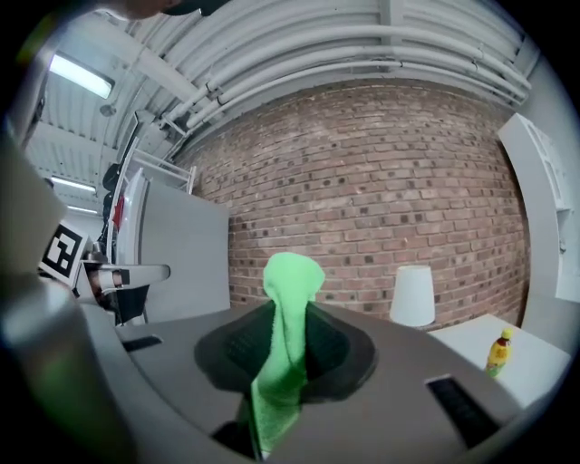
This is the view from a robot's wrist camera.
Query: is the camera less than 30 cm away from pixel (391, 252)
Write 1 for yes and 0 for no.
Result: 0
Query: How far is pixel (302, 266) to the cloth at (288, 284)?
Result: 1.8 cm
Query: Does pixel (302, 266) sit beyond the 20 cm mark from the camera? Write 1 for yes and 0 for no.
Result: 0
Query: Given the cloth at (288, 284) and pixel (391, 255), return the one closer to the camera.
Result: the cloth at (288, 284)
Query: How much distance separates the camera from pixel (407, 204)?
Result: 56.0 cm
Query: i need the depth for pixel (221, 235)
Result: 77.1 cm
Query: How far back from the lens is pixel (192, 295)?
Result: 53.7 cm
